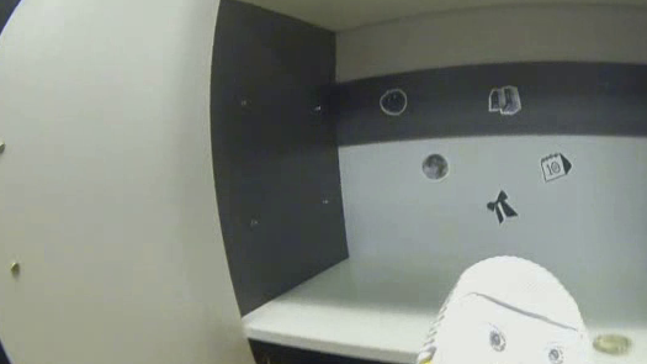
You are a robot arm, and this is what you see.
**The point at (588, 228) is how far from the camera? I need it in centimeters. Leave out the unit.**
43.0

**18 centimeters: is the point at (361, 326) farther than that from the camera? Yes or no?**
yes

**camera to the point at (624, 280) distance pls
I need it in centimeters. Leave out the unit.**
35.9

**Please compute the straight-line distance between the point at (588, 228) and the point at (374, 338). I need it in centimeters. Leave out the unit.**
34.2

